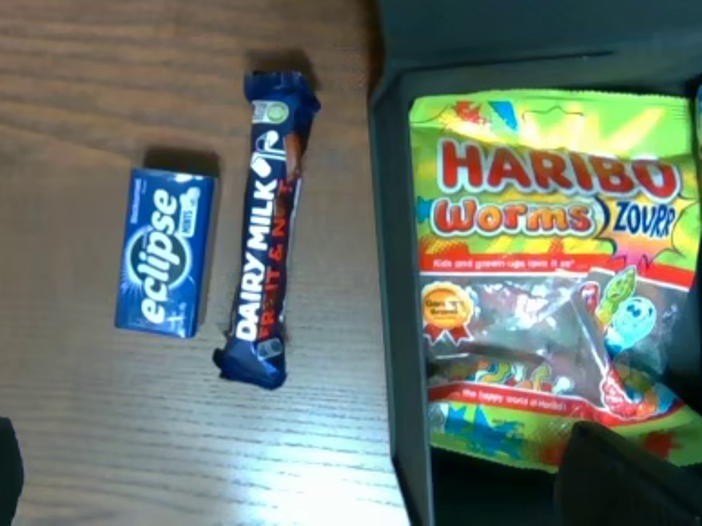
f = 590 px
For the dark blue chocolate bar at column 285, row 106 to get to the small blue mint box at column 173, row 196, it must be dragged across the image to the left.
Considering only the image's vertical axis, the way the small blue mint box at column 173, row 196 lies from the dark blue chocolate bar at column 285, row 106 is down.
